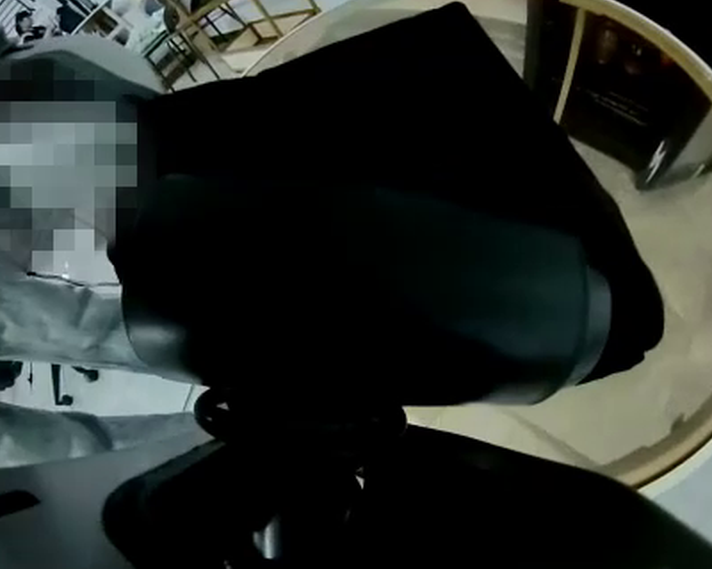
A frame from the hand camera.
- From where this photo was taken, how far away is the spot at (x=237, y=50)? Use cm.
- 116.7 centimetres
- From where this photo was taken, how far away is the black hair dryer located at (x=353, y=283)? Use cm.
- 7.2 centimetres
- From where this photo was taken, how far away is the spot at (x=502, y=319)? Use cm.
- 7.9 centimetres
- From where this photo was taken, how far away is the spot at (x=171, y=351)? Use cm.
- 7.2 centimetres
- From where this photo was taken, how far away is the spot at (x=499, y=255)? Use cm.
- 7.5 centimetres
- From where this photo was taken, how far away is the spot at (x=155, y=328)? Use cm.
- 6.9 centimetres
